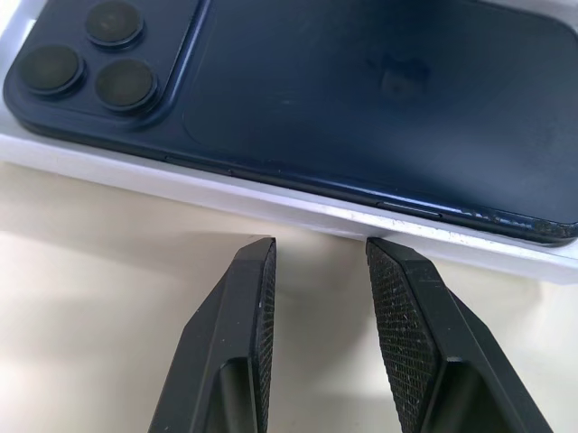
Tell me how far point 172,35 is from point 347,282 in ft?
0.276

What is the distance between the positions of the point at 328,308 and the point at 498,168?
0.199ft

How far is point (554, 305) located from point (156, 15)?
151mm

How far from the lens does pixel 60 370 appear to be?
95 millimetres

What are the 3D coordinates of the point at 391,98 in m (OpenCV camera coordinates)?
(0.027, -0.032, 0.095)

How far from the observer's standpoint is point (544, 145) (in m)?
0.094

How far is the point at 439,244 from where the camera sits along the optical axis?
8.7cm

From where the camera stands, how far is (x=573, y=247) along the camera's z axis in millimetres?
87

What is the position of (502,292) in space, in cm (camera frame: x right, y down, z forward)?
(6.3, 2.2, 10.5)

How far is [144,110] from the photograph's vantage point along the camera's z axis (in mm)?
86

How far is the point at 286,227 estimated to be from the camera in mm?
104

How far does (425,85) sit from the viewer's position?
9.7cm

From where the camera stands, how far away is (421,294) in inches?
2.69

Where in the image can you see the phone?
(360, 107)

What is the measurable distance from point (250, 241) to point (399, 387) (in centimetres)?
5.2
